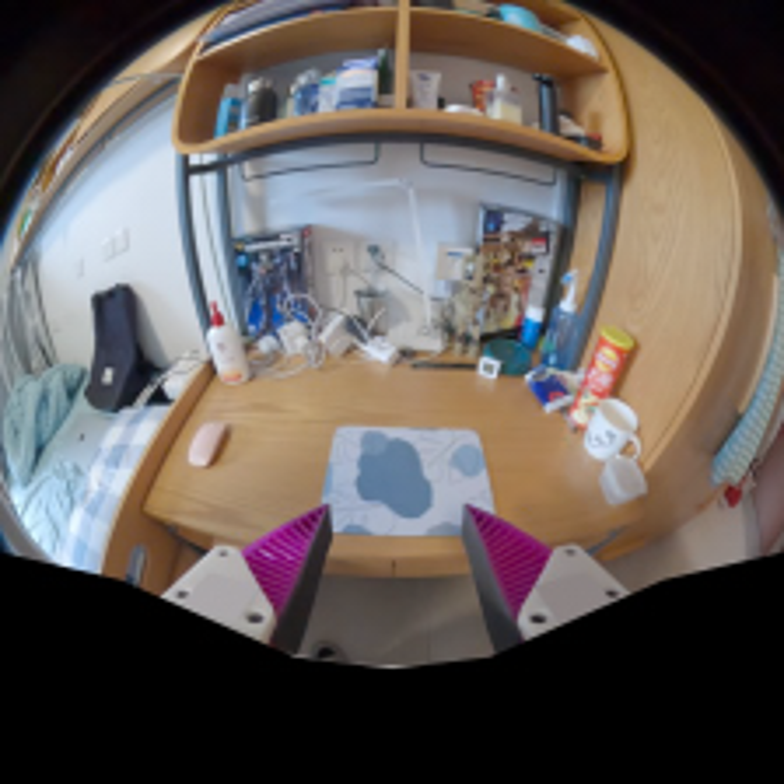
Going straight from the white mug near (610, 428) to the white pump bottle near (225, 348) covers 79 cm.
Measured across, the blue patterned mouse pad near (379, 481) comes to 26 cm.
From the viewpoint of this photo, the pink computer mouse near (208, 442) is 50 cm away.
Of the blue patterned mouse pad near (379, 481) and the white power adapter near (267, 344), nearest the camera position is the blue patterned mouse pad.
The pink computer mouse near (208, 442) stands 2 cm high.
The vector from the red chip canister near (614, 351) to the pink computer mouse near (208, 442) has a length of 77 cm.
